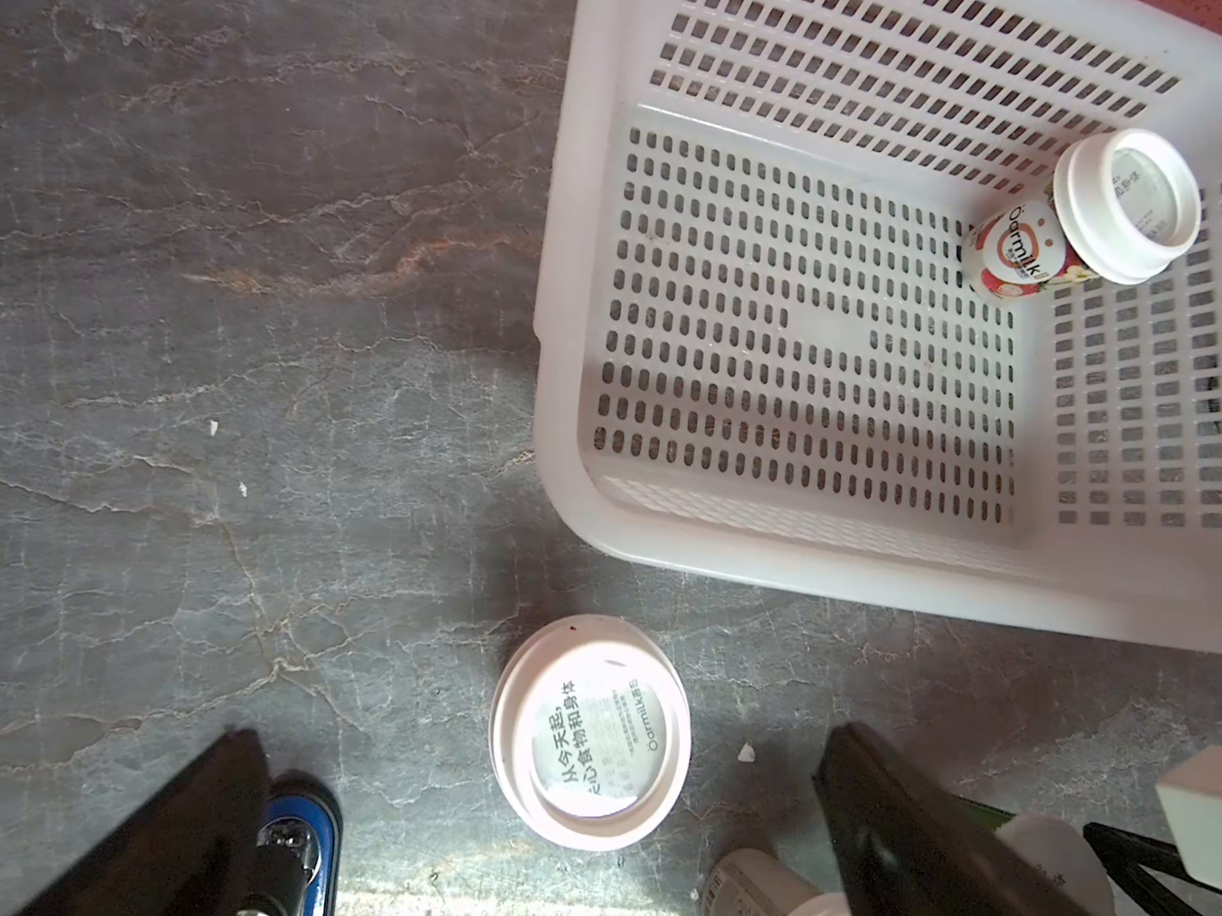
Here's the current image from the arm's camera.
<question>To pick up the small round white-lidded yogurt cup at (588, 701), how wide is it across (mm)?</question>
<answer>Approx. 69 millimeters.</answer>
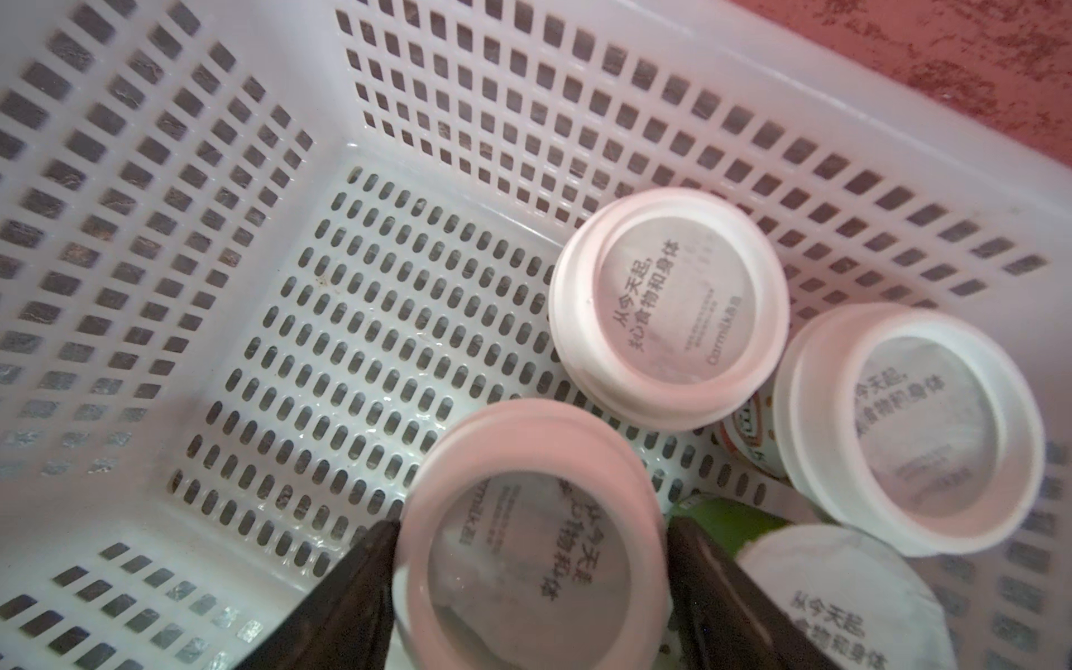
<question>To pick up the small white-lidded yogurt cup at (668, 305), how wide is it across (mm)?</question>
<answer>Approx. 68 millimeters.</answer>
